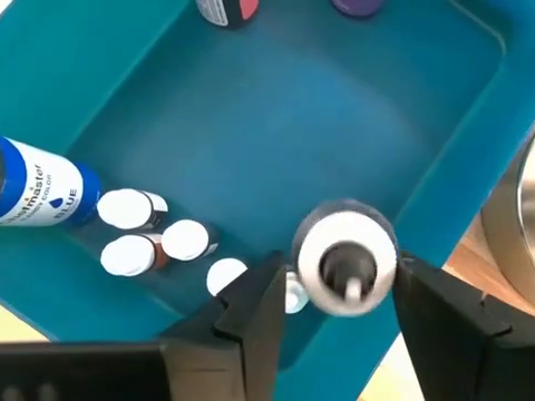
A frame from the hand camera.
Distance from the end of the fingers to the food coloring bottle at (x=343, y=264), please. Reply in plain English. The separation between the fingertips and the food coloring bottle at (x=343, y=264) measures 17 mm.
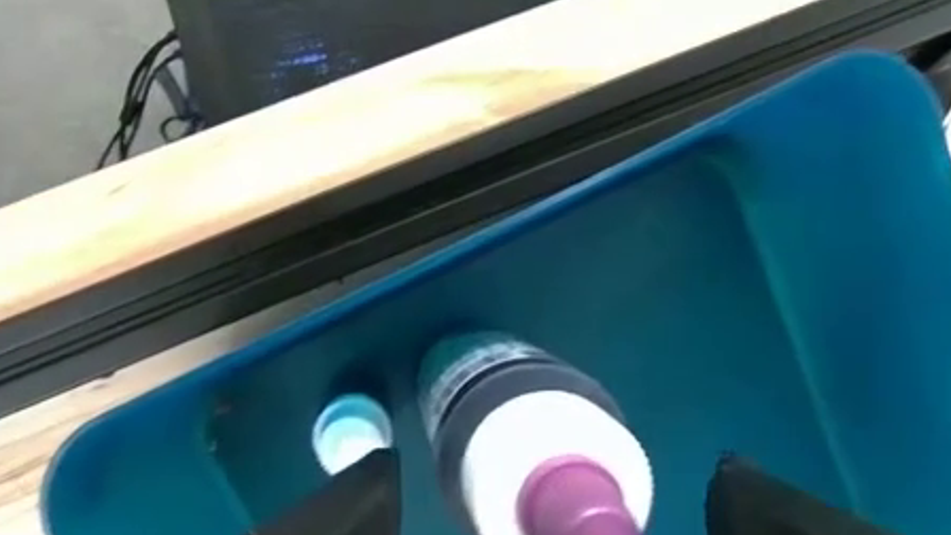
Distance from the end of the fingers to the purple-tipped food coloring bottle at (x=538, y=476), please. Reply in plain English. The separation between the fingertips and the purple-tipped food coloring bottle at (x=538, y=476) measures 14 mm.
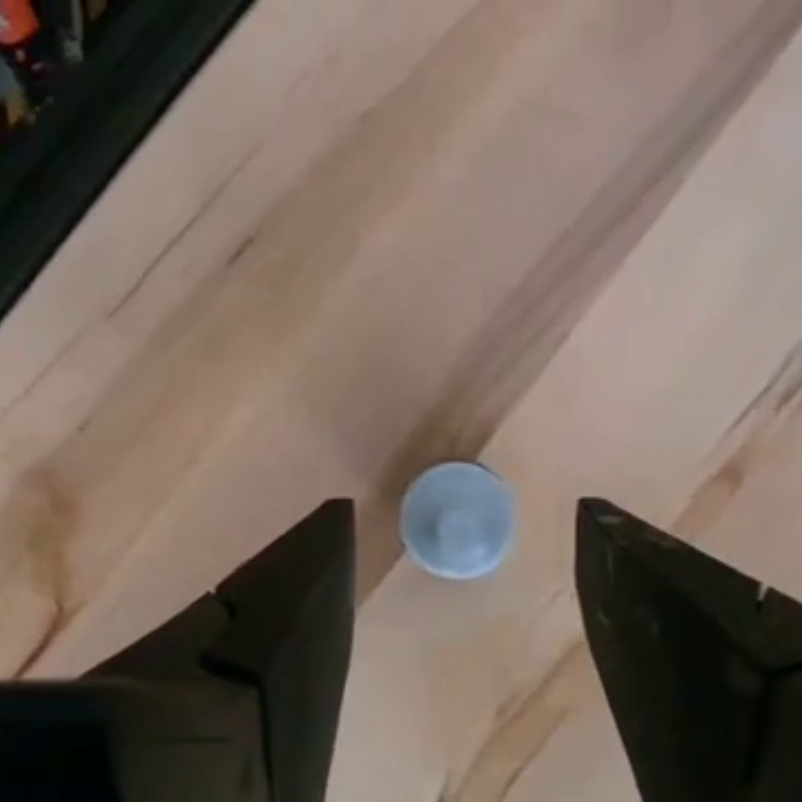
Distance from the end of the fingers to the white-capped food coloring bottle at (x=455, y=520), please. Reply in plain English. The separation between the fingertips and the white-capped food coloring bottle at (x=455, y=520) measures 4 mm.
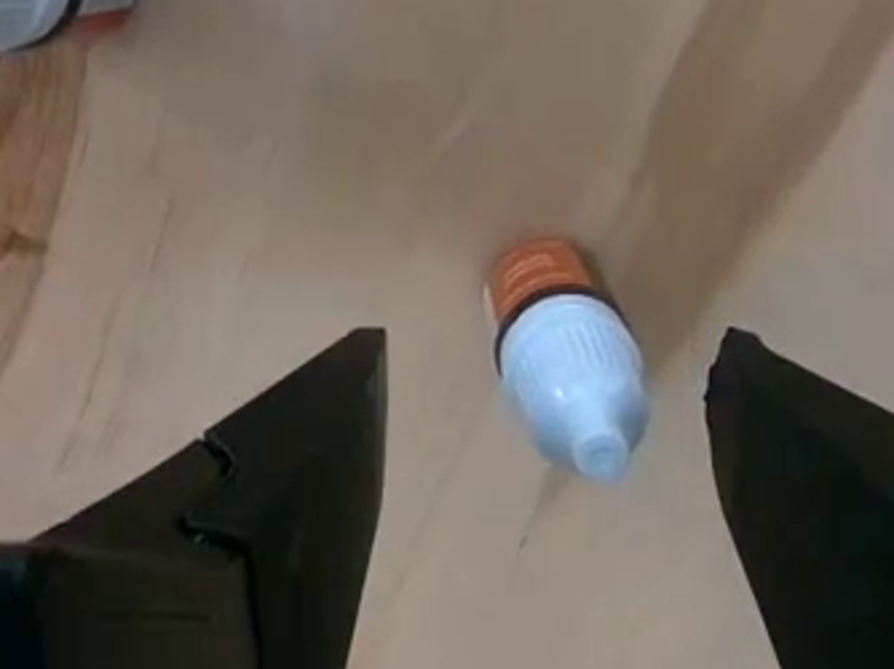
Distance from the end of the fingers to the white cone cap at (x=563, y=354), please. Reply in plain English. The separation between the fingertips and the white cone cap at (x=563, y=354) measures 5 mm.
